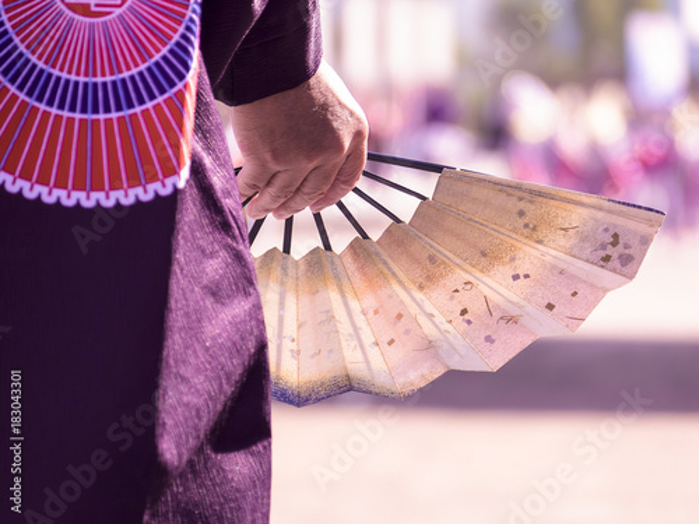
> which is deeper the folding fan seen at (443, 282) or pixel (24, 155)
folding fan seen at (443, 282)
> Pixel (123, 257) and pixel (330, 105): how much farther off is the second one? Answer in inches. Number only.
7.0
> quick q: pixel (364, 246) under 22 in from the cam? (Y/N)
N
